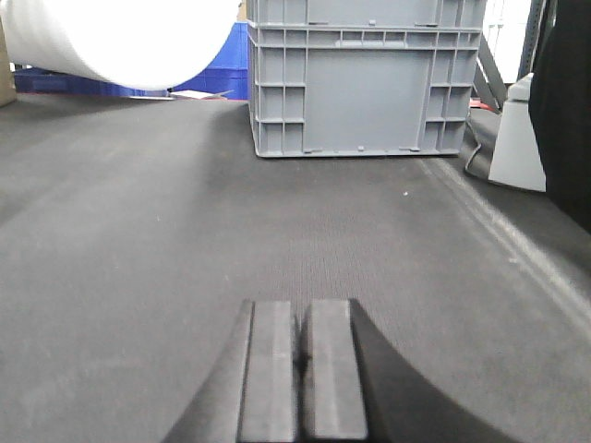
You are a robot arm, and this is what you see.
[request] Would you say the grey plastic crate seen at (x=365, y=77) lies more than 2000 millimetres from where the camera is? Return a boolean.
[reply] false
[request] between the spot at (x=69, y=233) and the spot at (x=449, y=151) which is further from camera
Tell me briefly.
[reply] The farther one is the spot at (x=449, y=151).
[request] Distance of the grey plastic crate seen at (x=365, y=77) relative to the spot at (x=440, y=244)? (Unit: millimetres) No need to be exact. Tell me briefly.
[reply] roughly 391 millimetres
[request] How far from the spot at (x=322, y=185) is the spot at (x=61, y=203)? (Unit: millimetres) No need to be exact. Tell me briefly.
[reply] About 389 millimetres, straight-line.
